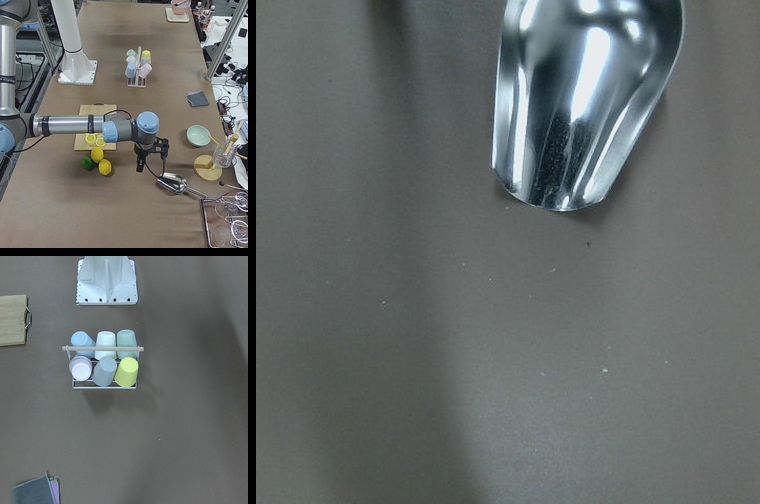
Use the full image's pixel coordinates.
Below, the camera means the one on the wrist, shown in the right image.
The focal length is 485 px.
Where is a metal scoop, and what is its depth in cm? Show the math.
Location: (587, 100)
Opposite edges: (495, 100), (655, 107)
Apparent span = sqrt((655 - 495)^2 + (107 - 100)^2) = 160 px
Actual span ≈ 9.3 cm
Distance = focal length * actual span / apparent span = 485 * 9.3 / 160 = 28.2 cm
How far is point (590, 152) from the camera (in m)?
0.281
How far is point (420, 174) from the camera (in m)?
0.296
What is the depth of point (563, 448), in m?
0.301
